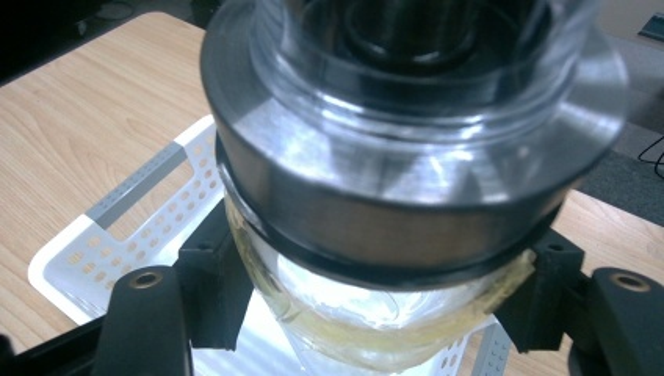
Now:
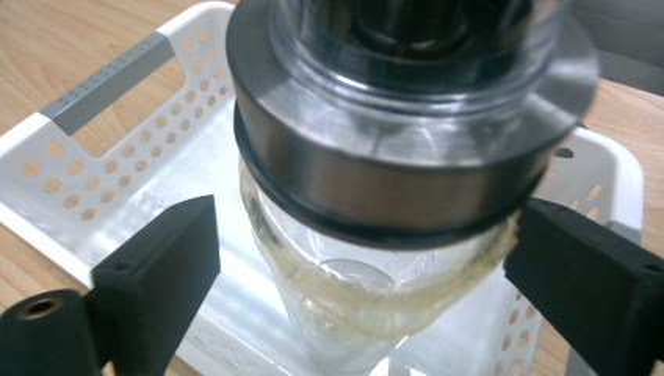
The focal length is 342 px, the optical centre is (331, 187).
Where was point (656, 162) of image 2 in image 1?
hidden
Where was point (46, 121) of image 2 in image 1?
[90, 222]
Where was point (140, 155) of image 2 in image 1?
[154, 235]
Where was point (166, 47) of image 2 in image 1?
[182, 154]
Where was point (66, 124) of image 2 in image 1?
[103, 222]
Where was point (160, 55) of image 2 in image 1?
[176, 160]
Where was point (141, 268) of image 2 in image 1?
on the gripper
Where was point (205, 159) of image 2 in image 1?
hidden
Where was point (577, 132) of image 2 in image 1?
hidden
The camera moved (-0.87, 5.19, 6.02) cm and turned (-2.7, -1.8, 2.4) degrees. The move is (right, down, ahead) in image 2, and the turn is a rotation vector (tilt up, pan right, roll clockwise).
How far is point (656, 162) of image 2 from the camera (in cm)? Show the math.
In image 1: hidden, so can't triangulate
Estimated depth ≈ 24.2 cm
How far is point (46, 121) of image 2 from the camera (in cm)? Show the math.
In image 1: (90, 222)
Lens distortion: small
Corrected for the turn = (90, 222) rotated by (2.7, 1.8, -2.4) degrees = (108, 215)
Shift in y = 215 - 121 = 94 px
Pixels from centre = 215 - 187 = 28 px
Depth = (focal length × move down - pixels from centre × move ahead) / shift = (342 × 5.19 - 28 × 6.02) / 94 = (1774.98 - 168.56) / 94 = 1606.42 / 94 = 17.1 cm
